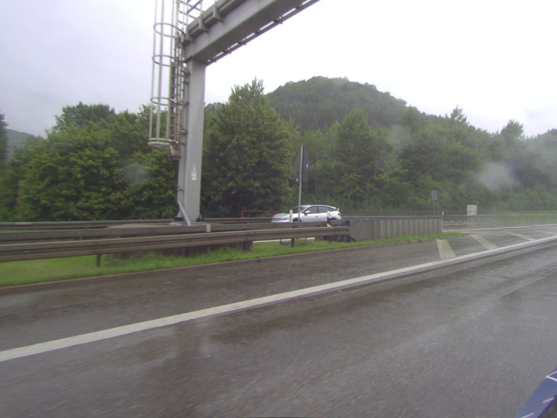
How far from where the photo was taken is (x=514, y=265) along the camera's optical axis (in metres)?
8.92

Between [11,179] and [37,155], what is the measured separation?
31141 mm

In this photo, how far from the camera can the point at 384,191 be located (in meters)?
45.7

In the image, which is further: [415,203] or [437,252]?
[415,203]

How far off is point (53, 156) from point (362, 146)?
38664 mm

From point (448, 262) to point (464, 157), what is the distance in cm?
4406

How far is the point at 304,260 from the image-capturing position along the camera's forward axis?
969cm

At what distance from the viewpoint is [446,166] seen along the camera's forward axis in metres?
46.7

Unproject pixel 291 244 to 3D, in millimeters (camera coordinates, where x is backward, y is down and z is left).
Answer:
(-12314, 1196, -453)

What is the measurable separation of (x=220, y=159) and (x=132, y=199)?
6.61m

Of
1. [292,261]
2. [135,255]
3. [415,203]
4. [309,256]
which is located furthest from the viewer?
[415,203]

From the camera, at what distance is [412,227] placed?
16.5 m

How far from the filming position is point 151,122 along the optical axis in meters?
9.51

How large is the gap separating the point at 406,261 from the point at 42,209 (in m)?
23.1

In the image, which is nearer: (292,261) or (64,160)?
(292,261)

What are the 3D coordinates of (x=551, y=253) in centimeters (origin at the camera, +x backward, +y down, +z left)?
(-1119, 139, -886)

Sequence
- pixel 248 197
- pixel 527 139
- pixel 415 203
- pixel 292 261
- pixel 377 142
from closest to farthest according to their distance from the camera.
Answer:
1. pixel 292 261
2. pixel 248 197
3. pixel 415 203
4. pixel 377 142
5. pixel 527 139

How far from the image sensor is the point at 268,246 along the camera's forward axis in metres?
12.5

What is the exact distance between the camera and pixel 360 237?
1360 cm

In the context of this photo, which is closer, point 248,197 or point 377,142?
point 248,197

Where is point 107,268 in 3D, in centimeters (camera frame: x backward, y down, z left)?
(-728, 119, 359)

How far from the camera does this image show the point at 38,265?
8434 millimetres

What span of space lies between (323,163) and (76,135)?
33.9m
